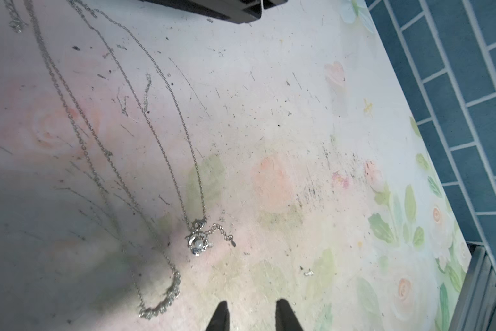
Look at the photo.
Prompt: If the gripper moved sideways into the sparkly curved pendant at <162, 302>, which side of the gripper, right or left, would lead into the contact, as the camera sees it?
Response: left

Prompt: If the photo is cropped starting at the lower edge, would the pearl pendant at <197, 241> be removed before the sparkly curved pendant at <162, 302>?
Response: no

